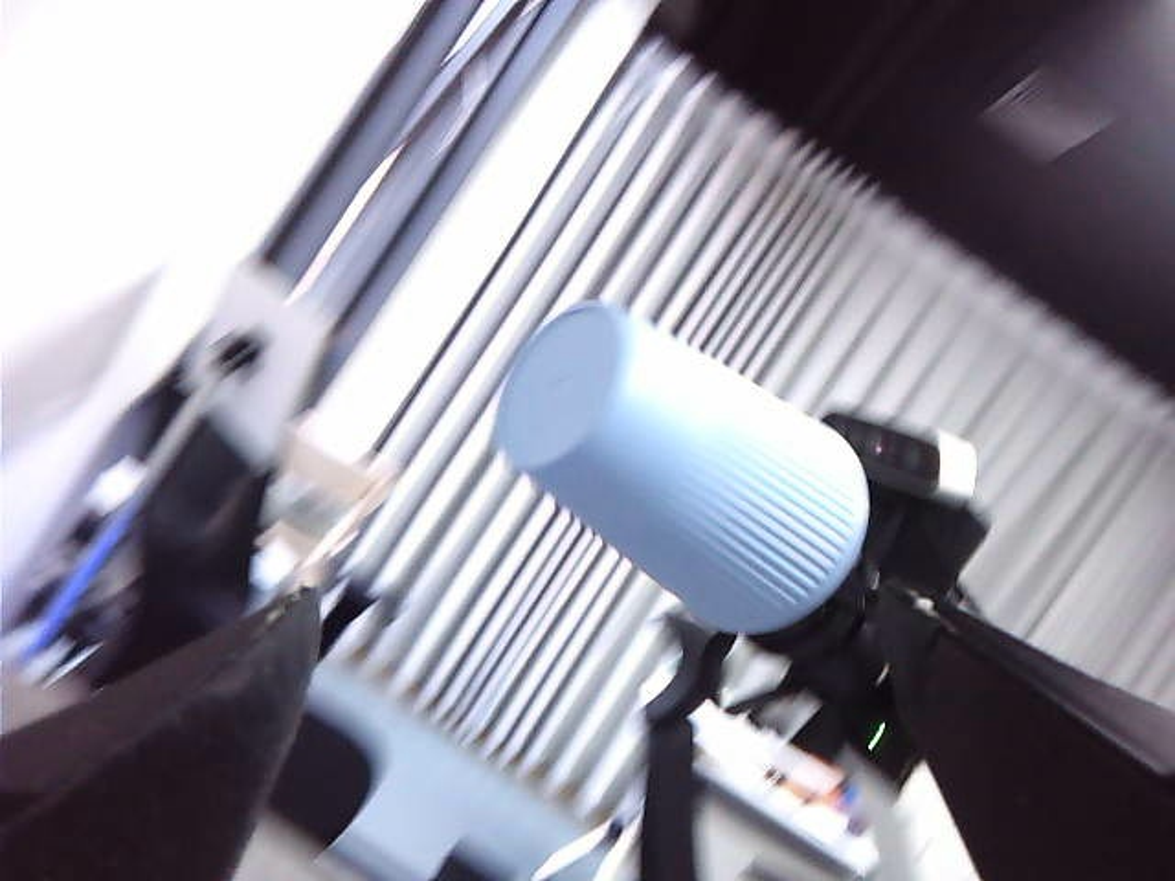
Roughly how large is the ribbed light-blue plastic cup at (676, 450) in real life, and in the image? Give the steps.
True size ~ 16.1 cm
Opposite edges: (536, 334), (837, 583)
Size in the image = sqrt((837 - 536)**2 + (583 - 334)**2) = 391 px
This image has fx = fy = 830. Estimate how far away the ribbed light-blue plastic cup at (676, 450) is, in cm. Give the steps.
Distance = focal length * true size / size in the image = 830 * 16.1 / 391 = 34.2 cm
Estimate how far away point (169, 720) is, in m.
0.092
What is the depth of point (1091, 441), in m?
3.316
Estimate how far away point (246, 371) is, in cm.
125.3
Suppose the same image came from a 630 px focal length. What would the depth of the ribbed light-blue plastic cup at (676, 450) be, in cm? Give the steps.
Distance = focal length * true size / size in the image = 630 * 16.1 / 391 = 25.9 cm
